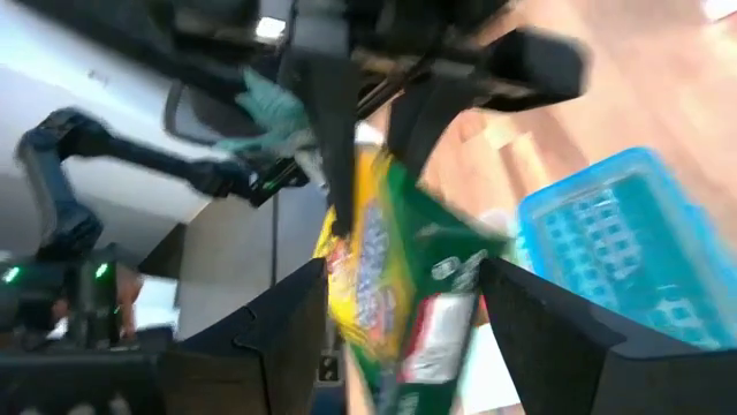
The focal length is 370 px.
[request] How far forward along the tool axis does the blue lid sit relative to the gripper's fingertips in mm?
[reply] 222
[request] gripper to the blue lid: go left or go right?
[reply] right
